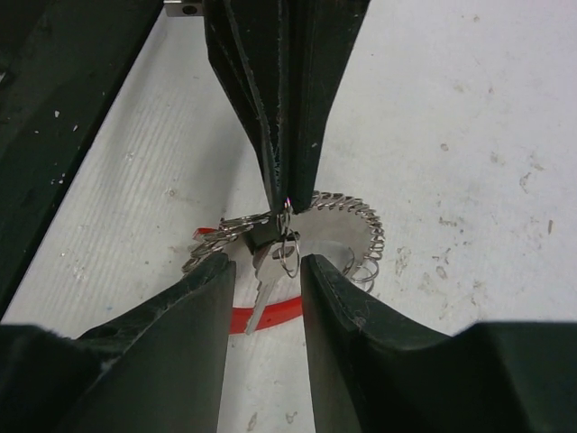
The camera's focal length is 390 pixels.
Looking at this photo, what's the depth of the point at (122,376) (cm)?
It's roughly 4.7cm from the lens.
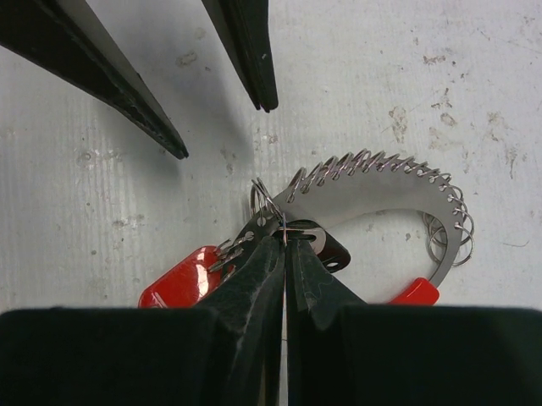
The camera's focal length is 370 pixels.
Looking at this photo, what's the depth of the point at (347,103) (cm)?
It's roughly 20.6cm from the lens.
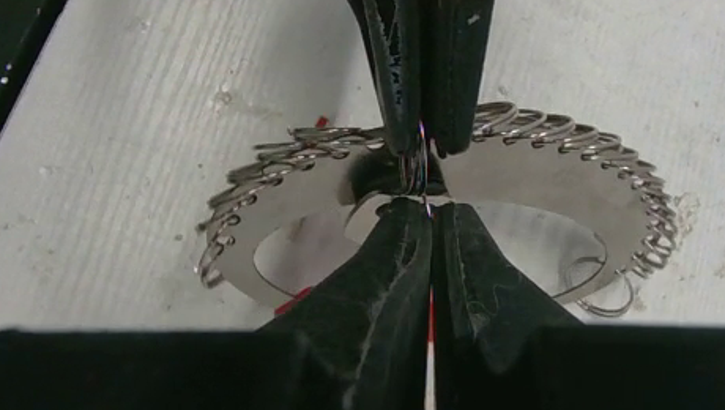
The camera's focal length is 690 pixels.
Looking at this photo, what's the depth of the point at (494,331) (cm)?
It's roughly 7.8cm from the lens.
